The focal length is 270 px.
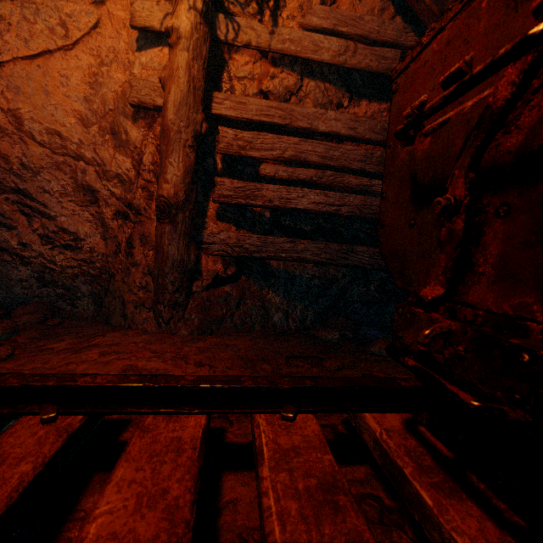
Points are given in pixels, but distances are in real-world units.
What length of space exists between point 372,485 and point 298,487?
19.2 inches

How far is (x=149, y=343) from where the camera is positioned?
213 centimetres

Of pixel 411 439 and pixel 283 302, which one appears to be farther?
pixel 283 302

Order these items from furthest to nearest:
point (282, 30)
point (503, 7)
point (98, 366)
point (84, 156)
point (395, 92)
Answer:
point (84, 156)
point (282, 30)
point (98, 366)
point (395, 92)
point (503, 7)

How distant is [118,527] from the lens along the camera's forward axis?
1.91 ft

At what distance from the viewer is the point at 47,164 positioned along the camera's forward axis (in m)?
2.84

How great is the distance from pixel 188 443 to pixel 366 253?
2.57 meters

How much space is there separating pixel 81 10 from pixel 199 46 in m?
1.57

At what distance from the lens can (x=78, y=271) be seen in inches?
118

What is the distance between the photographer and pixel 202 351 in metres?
2.11

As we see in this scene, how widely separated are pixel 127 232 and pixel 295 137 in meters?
1.99

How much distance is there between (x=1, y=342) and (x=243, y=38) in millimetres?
3370

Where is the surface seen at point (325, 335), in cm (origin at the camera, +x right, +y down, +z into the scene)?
(58, 69, 293)

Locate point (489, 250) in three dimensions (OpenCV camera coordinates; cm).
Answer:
(55, -5, 69)

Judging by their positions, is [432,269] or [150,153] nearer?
[432,269]

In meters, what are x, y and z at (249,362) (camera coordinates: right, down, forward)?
(-0.17, 0.71, 2.11)

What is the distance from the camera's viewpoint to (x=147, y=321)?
2447mm

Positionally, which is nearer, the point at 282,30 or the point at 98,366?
the point at 98,366

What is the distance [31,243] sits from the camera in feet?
9.71

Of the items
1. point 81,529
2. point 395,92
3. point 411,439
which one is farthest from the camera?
point 395,92

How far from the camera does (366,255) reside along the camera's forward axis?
2947mm

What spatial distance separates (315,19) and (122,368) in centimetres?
353

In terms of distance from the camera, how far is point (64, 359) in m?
1.80
